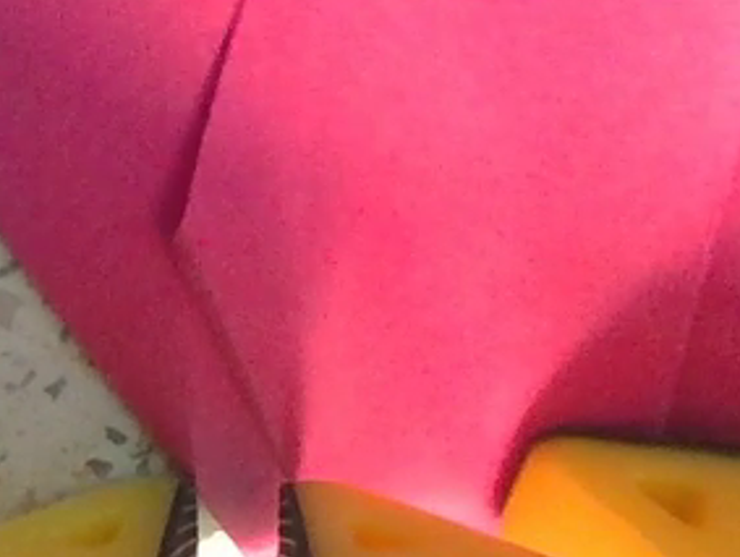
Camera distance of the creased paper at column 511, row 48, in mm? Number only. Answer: 82
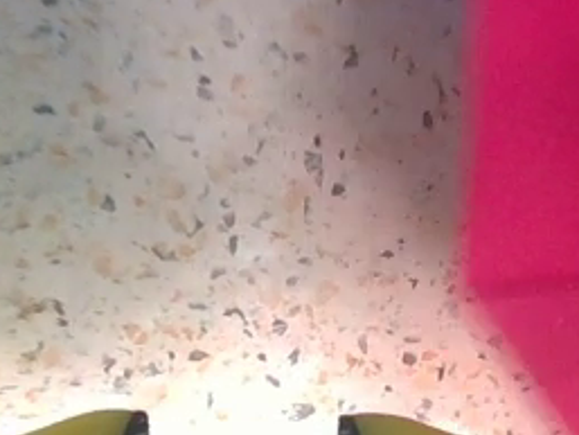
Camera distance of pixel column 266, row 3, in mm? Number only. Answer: 134
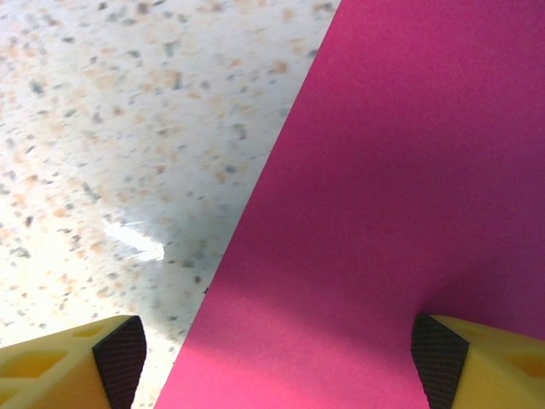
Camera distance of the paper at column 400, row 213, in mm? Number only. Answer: 87
